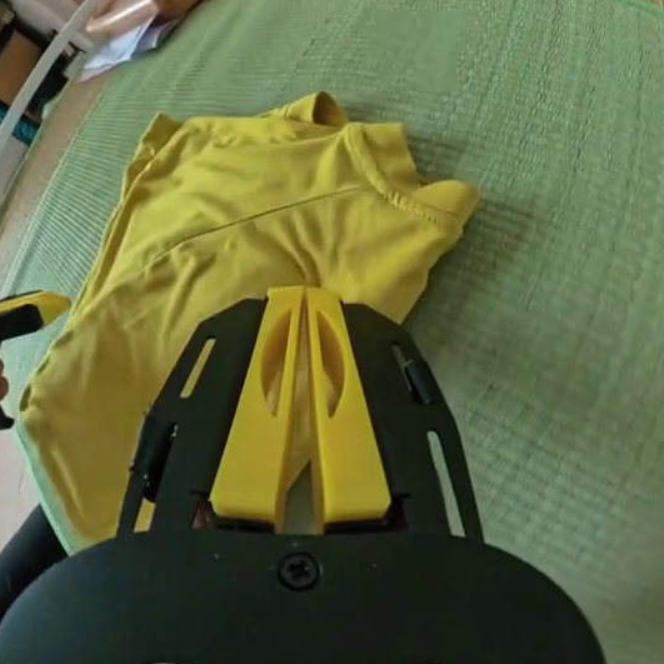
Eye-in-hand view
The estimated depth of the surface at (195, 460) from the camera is 7 cm.
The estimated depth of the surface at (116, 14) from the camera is 42 cm.
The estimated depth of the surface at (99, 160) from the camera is 43 cm.
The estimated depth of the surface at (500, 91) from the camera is 21 cm.
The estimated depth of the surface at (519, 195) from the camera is 20 cm.
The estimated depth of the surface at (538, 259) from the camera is 19 cm.
